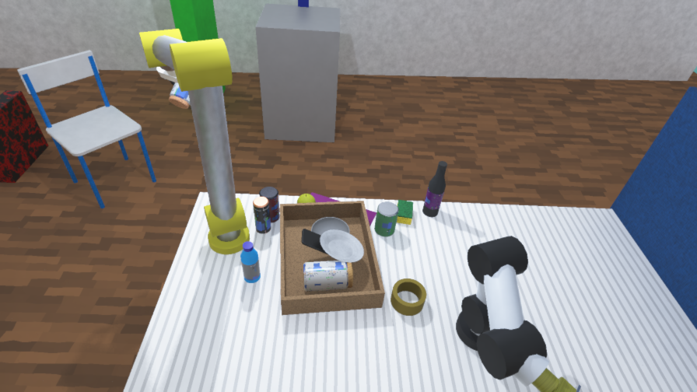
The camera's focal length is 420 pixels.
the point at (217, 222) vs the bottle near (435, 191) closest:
the point at (217, 222)
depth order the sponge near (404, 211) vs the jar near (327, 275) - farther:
the sponge
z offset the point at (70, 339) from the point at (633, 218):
55 centimeters
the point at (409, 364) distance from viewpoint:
114 centimeters
